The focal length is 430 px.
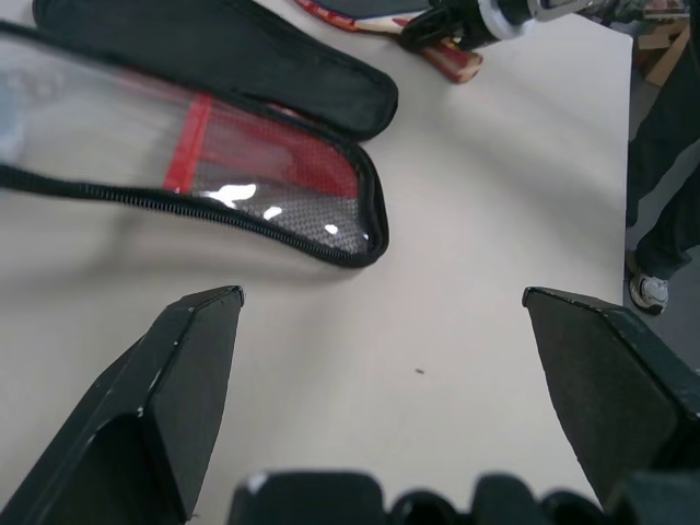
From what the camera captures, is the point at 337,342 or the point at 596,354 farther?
the point at 337,342

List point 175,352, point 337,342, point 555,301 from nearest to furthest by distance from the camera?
1. point 175,352
2. point 555,301
3. point 337,342

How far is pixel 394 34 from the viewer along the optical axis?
38.8 cm

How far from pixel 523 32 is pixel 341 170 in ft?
0.651

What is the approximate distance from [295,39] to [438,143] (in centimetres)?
14.3

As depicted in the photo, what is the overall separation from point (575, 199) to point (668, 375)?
11.49 inches

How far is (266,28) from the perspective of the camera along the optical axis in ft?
1.122

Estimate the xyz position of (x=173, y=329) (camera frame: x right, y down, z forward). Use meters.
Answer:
(-0.029, 0.011, 0.071)

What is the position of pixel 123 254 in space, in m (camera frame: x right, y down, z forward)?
(-0.102, -0.005, 0.192)

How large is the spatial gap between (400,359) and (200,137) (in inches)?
6.11

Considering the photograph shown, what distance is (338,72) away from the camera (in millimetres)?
331

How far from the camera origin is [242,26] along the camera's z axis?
33.8cm

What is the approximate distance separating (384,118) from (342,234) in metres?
0.128

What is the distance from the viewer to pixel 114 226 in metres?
0.199

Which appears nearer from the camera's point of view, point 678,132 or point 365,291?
point 365,291

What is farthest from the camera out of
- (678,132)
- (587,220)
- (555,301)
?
(678,132)

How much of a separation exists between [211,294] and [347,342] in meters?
0.120

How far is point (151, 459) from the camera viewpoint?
0.197 feet

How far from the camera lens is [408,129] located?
0.321 m

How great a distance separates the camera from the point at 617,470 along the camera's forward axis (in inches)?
2.69

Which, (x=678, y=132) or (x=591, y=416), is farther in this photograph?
(x=678, y=132)

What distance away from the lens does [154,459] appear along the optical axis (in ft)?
0.197

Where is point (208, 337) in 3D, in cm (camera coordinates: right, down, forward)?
(-2.6, 1.3, 7.8)
